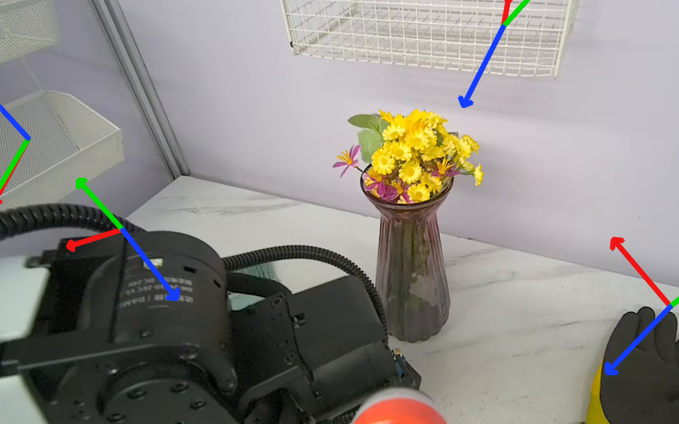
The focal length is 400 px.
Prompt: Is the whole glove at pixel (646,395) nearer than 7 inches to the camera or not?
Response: No

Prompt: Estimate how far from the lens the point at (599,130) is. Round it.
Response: ~18 inches

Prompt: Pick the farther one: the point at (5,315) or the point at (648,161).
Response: The point at (648,161)

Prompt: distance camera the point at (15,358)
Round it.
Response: ~6 inches

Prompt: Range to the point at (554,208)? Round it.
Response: ~22 inches

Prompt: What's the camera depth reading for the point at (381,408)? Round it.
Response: ~3 inches

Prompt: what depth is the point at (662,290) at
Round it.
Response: ~20 inches

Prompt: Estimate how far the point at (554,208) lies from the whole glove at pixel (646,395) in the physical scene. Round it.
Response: ~10 inches

